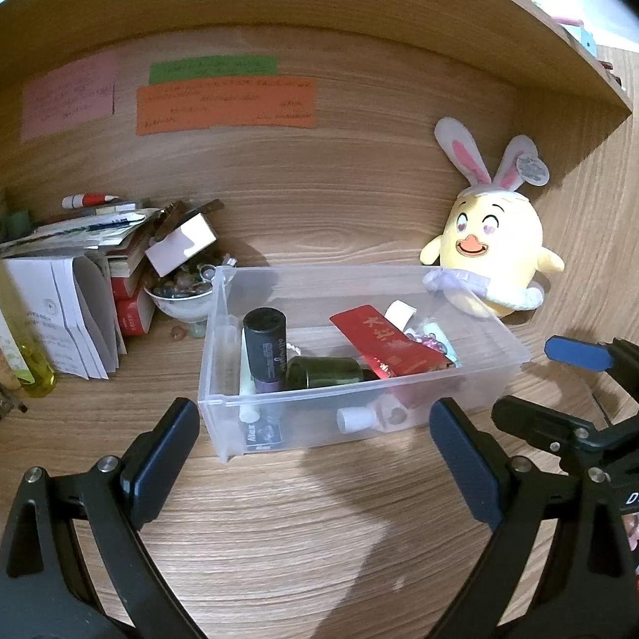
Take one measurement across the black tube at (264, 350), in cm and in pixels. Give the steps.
Actual span ~ 2.5 cm
Endpoints: (247, 351), (286, 349)
Apparent span = sqrt((286 - 247)**2 + (351 - 349)**2) = 39 px
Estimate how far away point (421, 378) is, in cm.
18.8
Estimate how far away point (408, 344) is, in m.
0.276
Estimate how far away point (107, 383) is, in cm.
24.5
